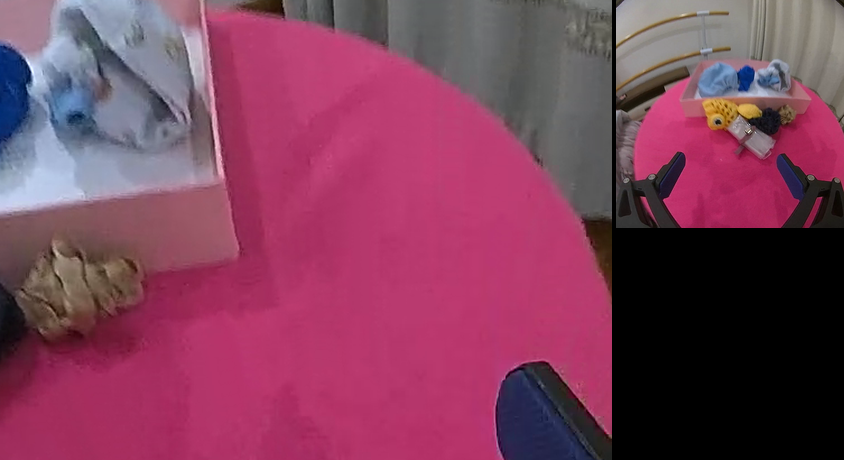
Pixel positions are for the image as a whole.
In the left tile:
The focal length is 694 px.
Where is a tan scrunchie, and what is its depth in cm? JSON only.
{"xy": [88, 295], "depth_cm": 26.9}
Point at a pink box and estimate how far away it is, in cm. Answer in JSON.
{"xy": [98, 234], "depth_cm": 28.5}
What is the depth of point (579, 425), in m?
0.084
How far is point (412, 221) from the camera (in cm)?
30.2
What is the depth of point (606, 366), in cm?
22.4
